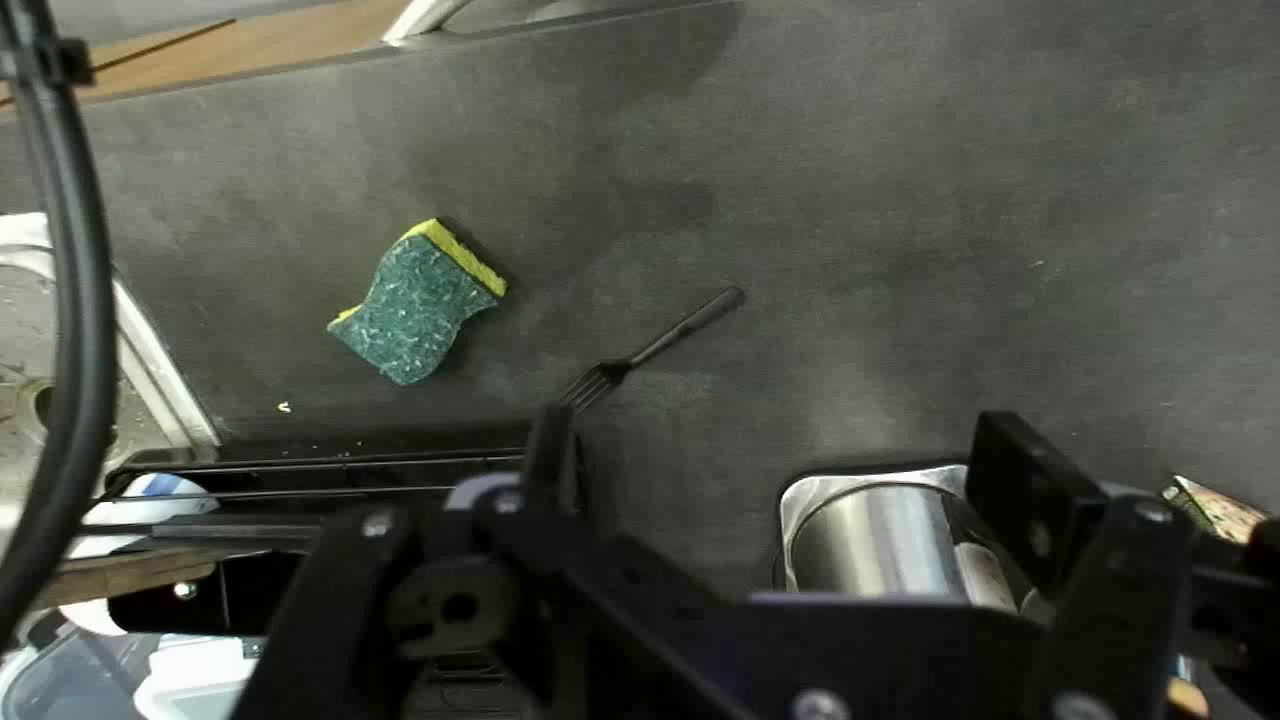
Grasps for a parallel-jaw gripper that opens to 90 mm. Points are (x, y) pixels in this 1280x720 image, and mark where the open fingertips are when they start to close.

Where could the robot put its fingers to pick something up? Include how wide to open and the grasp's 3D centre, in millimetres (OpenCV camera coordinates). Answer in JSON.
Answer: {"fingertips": [[363, 264], [468, 343]], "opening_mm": 89, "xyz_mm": [-158, -40, 516]}

